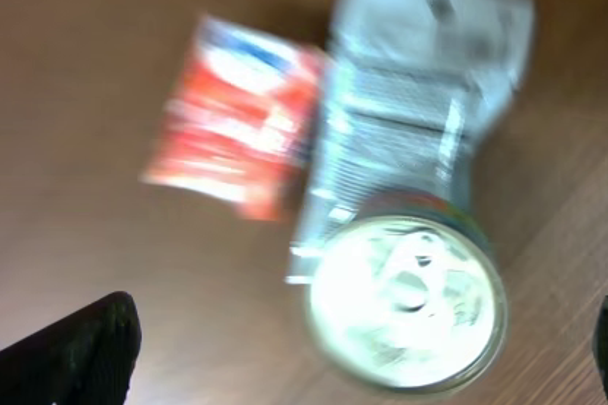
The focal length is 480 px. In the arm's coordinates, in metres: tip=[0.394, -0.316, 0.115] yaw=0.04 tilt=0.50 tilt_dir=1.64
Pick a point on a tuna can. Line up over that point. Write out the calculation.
Tuna can: pixel (405, 291)
Going straight down, the gripper lands at: (371, 251)
Offset right in the image ≈ 0.013 m
Offset up in the image ≈ -0.015 m
Image right, in the arm's axes = (cos(yaw), sin(yaw)) = (cos(0.04), sin(0.04)) = (0.999, 0.040)
Image up, in the arm's axes = (-sin(yaw), cos(yaw)) = (-0.040, 0.999)
Move = offset right * image right + offset up * image up = 0.013 * (0.999, 0.040) + (-0.015) * (-0.040, 0.999) = (0.014, -0.014) m
Goal = tip + move = (0.394, -0.316) + (0.014, -0.014) = (0.408, -0.330) m
Length of the move = sqrt(0.014^2 + (-0.014)^2) = 0.01980 m
Lined up already (within 0.02 m)? 0.01980 < 0.02, so yes
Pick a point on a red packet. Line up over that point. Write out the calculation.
Red packet: pixel (243, 103)
Going straight down, the gripper lands at: (371, 251)
Offset right in the image ≈ -0.052 m
Offset up in the image ≈ 0.057 m
Image right, in the arm's axes = (cos(yaw), sin(yaw)) = (cos(0.04), sin(0.04)) = (0.999, 0.040)
Image up, in the arm's axes = (-sin(yaw), cos(yaw)) = (-0.040, 0.999)
Move = offset right * image right + offset up * image up = -0.052 * (0.999, 0.040) + 0.057 * (-0.040, 0.999) = (-0.054, 0.055) m
Goal = tip + move = (0.394, -0.316) + (-0.054, 0.055) = (0.340, -0.261) m
Length of the move = sqrt((-0.054)^2 + 0.055^2) = 0.077 m
Lined up already (within 0.02 m)? 0.077 >= 0.02, so no
